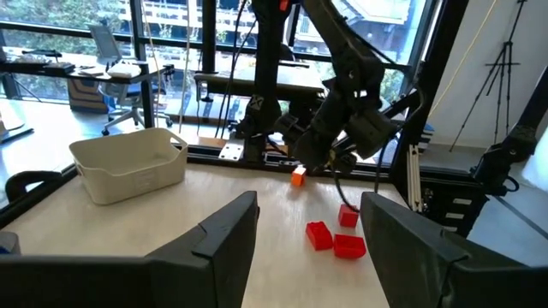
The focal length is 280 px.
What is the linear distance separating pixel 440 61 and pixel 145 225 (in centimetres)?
63.7

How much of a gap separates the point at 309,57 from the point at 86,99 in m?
2.76

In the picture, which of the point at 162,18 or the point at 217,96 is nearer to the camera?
the point at 217,96

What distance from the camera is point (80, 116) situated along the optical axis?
10.543ft

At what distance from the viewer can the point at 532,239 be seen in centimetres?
193.5

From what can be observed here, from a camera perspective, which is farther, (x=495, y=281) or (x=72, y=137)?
(x=72, y=137)

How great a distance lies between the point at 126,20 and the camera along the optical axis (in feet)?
10.22

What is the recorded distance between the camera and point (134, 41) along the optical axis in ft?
10.38

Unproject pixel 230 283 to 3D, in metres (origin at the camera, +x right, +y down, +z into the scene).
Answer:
(-0.012, 0.033, 0.073)

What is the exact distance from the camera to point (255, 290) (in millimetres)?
376

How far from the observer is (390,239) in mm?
78

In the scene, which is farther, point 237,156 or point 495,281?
point 237,156

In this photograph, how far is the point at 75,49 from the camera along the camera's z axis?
320.6 centimetres

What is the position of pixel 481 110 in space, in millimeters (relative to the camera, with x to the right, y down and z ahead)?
(2361, -534, 3158)

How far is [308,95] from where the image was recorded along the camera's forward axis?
0.96m

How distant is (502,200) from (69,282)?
10.043ft

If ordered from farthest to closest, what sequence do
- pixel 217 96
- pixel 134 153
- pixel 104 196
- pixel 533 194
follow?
pixel 533 194 > pixel 217 96 > pixel 134 153 > pixel 104 196

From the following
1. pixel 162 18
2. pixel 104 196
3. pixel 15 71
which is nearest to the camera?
pixel 104 196

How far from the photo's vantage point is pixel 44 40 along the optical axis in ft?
10.40

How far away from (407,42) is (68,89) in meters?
4.12

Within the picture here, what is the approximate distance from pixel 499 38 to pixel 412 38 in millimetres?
841

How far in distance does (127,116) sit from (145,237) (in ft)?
9.78

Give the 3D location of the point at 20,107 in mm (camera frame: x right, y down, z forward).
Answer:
(-3031, -591, 3253)
